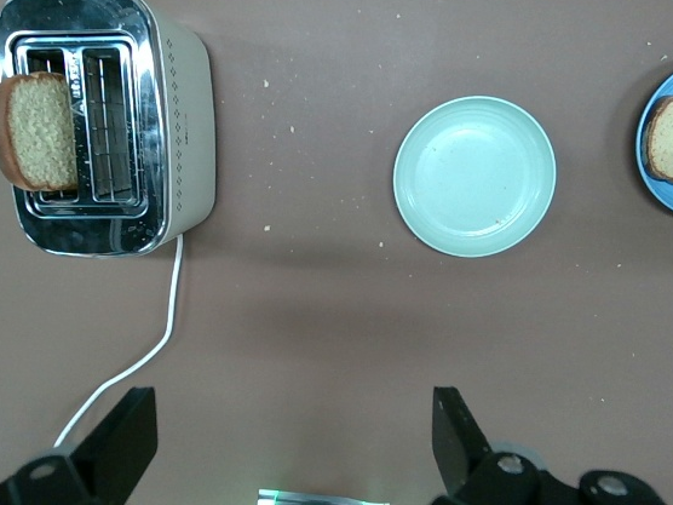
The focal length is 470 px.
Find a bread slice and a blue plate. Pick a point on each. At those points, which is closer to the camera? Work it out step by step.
Bread slice: pixel (29, 112), depth ≈ 40.5 cm
Blue plate: pixel (473, 181), depth ≈ 59.5 cm
Comparison: 40.5 < 59.5
Closer to the camera: bread slice
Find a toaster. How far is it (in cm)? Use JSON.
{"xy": [137, 74], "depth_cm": 42.0}
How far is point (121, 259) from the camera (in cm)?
64.1
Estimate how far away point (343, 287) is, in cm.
63.4
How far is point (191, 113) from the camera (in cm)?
50.4
